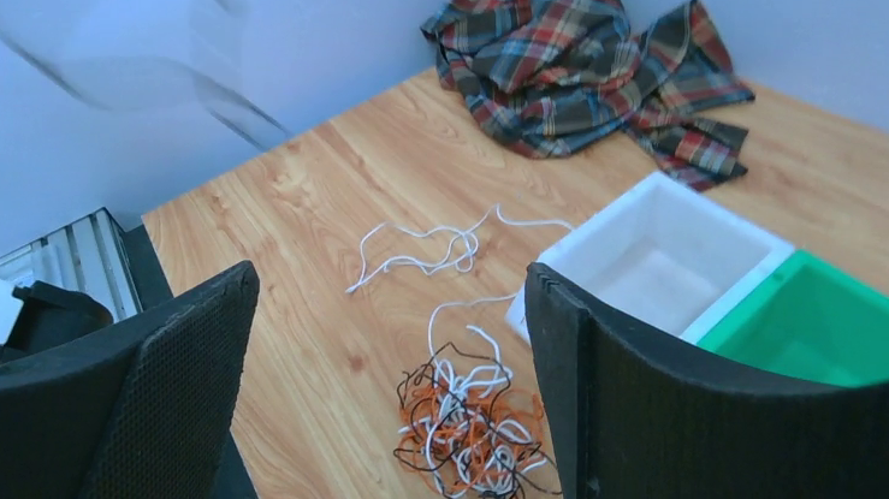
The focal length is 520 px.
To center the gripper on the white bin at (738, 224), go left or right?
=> right
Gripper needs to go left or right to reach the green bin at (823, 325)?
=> right
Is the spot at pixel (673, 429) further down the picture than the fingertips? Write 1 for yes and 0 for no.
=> 1.
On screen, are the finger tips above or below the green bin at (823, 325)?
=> The finger tips appear above the green bin at (823, 325) in the 2D image.
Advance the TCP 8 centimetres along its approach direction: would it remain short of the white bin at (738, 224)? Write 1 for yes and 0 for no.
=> 1
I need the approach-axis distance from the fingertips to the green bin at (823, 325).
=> 9.7 centimetres more.
